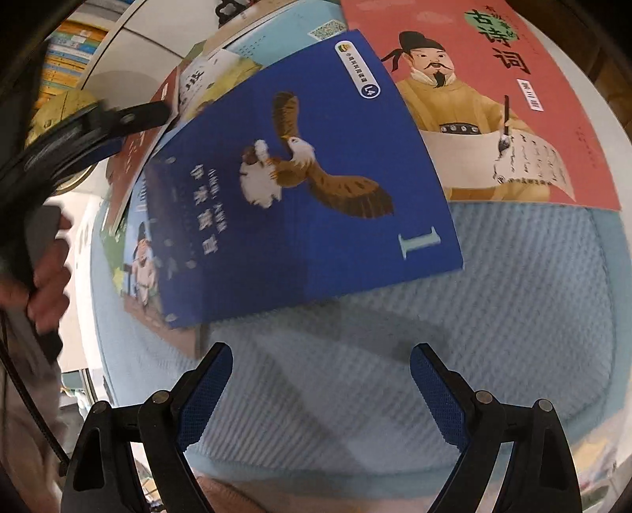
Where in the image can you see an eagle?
[288,175]

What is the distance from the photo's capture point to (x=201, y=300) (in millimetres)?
169

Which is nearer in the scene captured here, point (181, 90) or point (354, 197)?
point (354, 197)

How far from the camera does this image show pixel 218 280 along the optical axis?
16.0 centimetres

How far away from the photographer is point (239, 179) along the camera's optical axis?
5.65 inches

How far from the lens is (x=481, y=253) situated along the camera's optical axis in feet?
0.344

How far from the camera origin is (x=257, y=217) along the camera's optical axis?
0.142 meters

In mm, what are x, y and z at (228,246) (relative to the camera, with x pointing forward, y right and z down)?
(153, -59, -21)

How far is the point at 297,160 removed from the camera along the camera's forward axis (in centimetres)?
12.7

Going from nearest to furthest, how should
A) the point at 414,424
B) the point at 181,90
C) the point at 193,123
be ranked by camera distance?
the point at 414,424 < the point at 193,123 < the point at 181,90

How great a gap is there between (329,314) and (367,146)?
0.096 metres

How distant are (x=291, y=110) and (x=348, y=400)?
18.2cm

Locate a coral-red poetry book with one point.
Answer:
(514,118)

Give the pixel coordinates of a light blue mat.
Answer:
(494, 324)

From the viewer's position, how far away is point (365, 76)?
10.3cm

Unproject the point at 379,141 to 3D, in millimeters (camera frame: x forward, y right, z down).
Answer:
(109, 32, -70)

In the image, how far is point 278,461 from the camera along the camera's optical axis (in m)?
0.160

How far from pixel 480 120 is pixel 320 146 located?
9.6 cm

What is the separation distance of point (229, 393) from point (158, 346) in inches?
4.46

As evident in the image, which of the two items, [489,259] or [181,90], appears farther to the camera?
[181,90]
